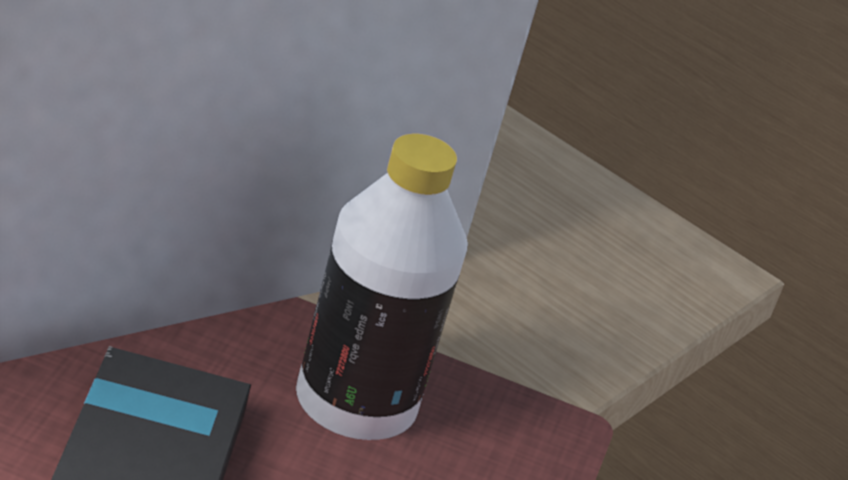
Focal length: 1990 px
**Give me the direct distance from the spot at pixel [273, 360] to the bottle at [385, 296]. Report lengths in cm.**
10.8

**Roughly how far is the spot at pixel [502, 26] from the spot at pixel [753, 271] in the actual scene (cm)?**
25.5

**Camera distance of the bottle at [385, 296] (cm)?**
91.8

**What is the Euclidean distance between the spot at pixel [653, 126] and the spot at pixel [495, 84] (cm)?**
169.4

**What's farther from the viewpoint: the spot at pixel [838, 440] or the spot at pixel [495, 84]?**
spot at pixel [838, 440]

